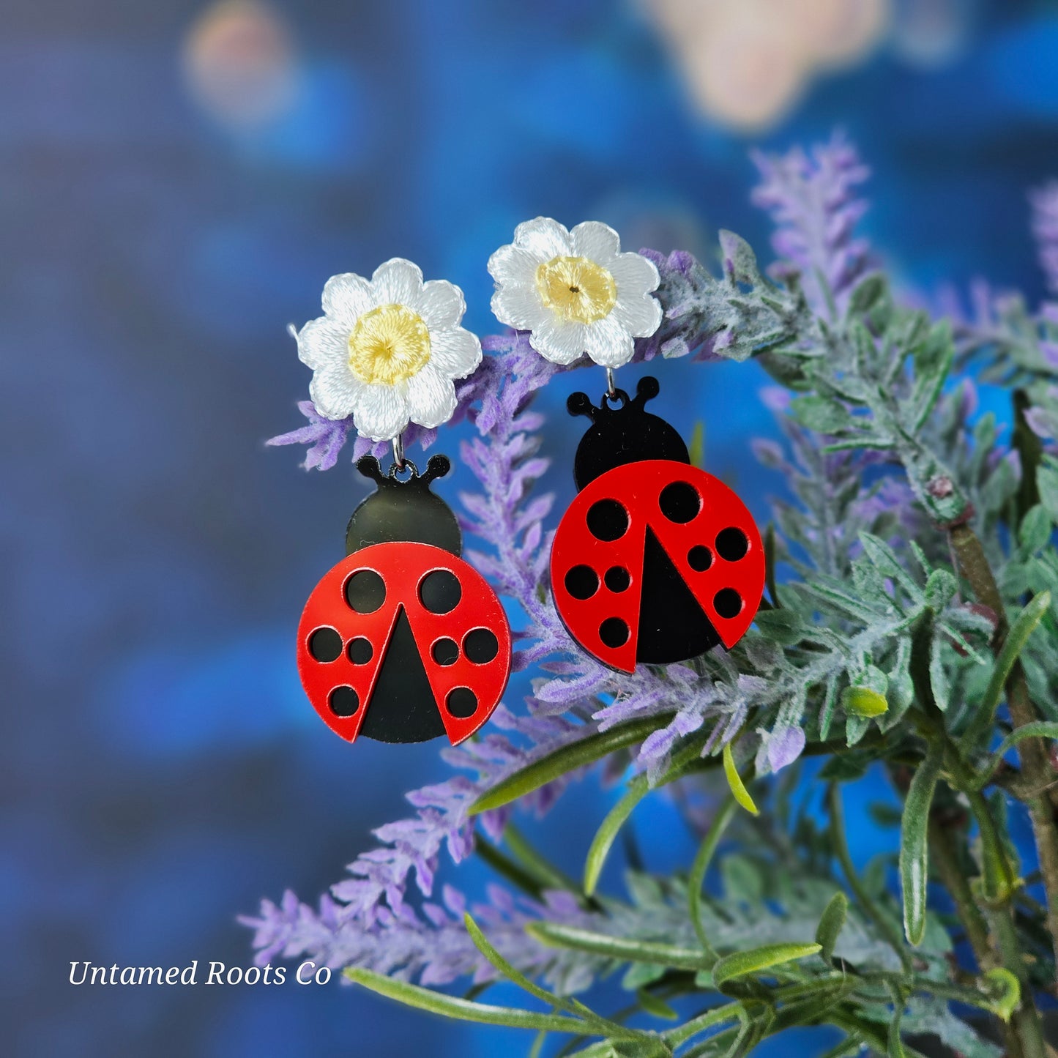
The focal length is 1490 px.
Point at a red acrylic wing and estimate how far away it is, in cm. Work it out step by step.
Pixel: (682, 537)
Opposite edges: (551, 580), (756, 529)
Apparent size = sqrt((756 - 551)**2 + (580 - 529)**2) = 211 px
Physical size ~ 2.7 cm
Distance = focal length * physical size / apparent size = 1490 * 2.7 / 211 = 19.1 cm
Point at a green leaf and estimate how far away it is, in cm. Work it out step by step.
Pixel: (461, 1005)
Opposite edges: (345, 974), (582, 1033)
Apparent size = sqrt((582 - 345)**2 + (1033 - 974)**2) = 244 px
Physical size ~ 3.3 cm
Distance = focal length * physical size / apparent size = 1490 * 3.3 / 244 = 20.2 cm
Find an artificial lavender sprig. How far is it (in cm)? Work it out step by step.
Pixel: (816, 218)
Opposite edges: (803, 150), (839, 311)
Apparent size = sqrt((839 - 803)**2 + (311 - 150)**2) = 165 px
Physical size ~ 2.9 cm
Distance = focal length * physical size / apparent size = 1490 * 2.9 / 165 = 26.2 cm
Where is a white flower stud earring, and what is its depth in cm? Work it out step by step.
Pixel: (403, 534)
Opposite edges: (386, 263), (408, 741)
Apparent size = sqrt((408 - 386)**2 + (741 - 263)**2) = 479 px
Physical size ~ 6.4 cm
Distance = focal length * physical size / apparent size = 1490 * 6.4 / 479 = 19.9 cm
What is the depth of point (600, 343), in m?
0.193
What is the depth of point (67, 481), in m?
0.328
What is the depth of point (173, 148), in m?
0.333
